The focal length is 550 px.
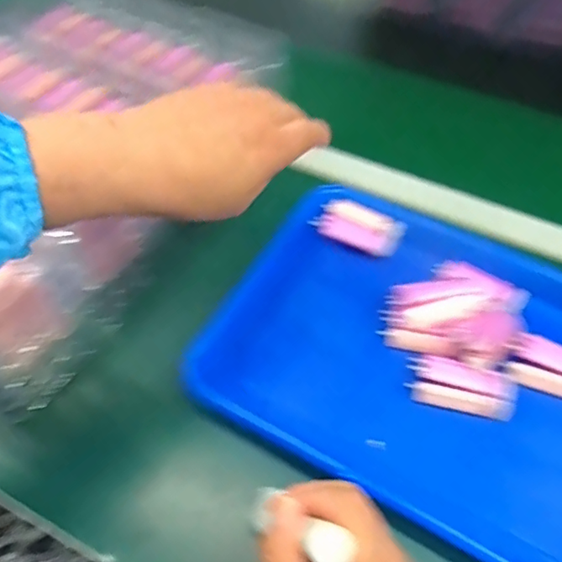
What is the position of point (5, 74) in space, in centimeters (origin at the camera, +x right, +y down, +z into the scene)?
(-28.6, -21.4, 57.4)

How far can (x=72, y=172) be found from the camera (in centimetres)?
26.8

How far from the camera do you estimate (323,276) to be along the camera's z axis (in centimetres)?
48.3

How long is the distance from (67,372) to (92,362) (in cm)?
2.3

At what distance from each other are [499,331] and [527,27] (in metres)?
0.517

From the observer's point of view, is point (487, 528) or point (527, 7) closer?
point (487, 528)

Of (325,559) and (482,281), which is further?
(482,281)

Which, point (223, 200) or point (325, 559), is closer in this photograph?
point (325, 559)

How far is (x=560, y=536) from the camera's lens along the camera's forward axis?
35.7 cm

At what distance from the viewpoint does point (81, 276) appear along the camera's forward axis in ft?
1.371

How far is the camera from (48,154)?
269 mm

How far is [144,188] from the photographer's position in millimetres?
290

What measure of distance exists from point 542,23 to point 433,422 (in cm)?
60.0

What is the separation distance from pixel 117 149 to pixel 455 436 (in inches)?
12.10

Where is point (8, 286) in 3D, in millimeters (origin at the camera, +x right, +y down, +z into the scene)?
(-188, 3, 382)

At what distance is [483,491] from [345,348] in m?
0.143

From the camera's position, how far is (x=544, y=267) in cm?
48.6

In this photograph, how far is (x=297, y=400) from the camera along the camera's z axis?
0.426 meters

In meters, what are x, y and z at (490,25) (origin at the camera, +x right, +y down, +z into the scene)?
(0.291, -0.355, 0.769)

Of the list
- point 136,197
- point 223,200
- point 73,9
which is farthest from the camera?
point 73,9

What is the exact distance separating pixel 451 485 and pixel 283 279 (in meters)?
0.205

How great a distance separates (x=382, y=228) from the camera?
0.512 m

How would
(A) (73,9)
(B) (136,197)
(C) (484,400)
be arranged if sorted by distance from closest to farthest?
(B) (136,197)
(C) (484,400)
(A) (73,9)
